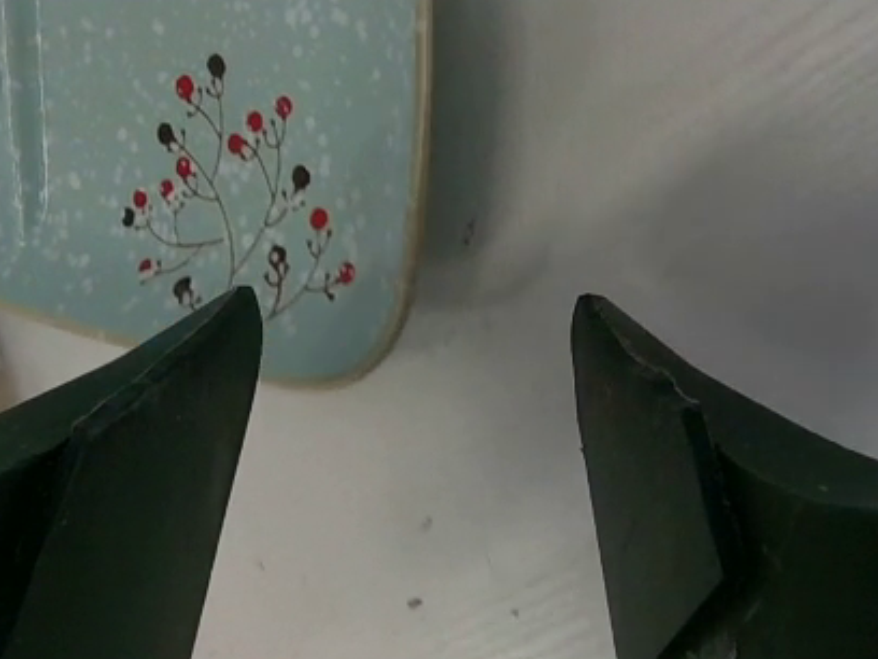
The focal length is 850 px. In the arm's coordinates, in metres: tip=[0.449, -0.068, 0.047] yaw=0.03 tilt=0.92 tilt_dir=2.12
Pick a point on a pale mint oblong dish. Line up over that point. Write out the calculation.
Pale mint oblong dish: at (149, 16)
Spot straight below the gripper: (499, 287)
Offset right in the image ≈ -0.093 m
Offset up in the image ≈ 0.060 m
Image right, in the arm's axes = (cos(yaw), sin(yaw)) = (cos(0.03), sin(0.03)) = (1.000, 0.030)
Image up, in the arm's axes = (-sin(yaw), cos(yaw)) = (-0.030, 1.000)
Move = offset right * image right + offset up * image up = -0.093 * (1.000, 0.030) + 0.060 * (-0.030, 1.000) = (-0.095, 0.057) m
Target = tip + move = (0.449, -0.068) + (-0.095, 0.057) = (0.354, -0.011) m
Distance to move = sqrt((-0.095)^2 + 0.057^2) = 0.111 m
Lined up to begin with (within 0.02 m)? 0.111 >= 0.02, so no
